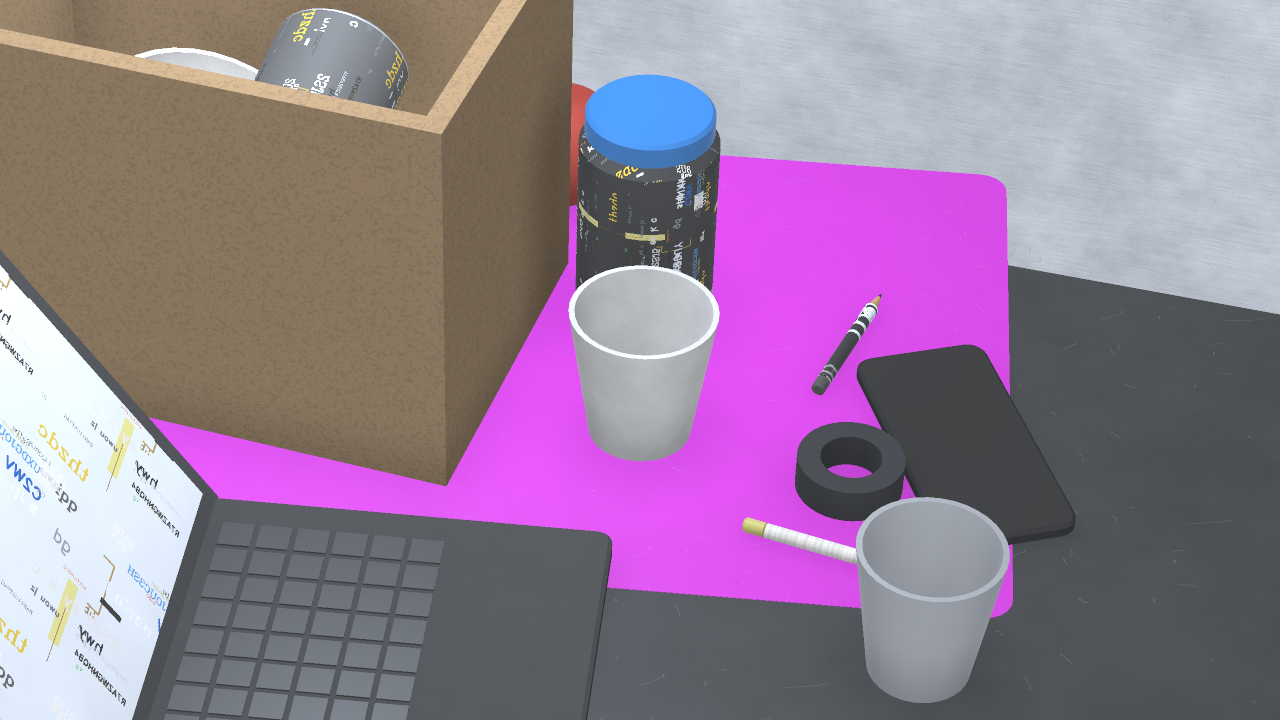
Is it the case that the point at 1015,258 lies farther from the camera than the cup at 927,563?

Yes

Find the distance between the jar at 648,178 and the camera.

1.57 m

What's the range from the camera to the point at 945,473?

1.56 m

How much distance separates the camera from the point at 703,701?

1.44 m

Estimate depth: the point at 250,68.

1.64 m

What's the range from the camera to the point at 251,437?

1.57 m

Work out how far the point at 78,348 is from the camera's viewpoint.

1.46 m

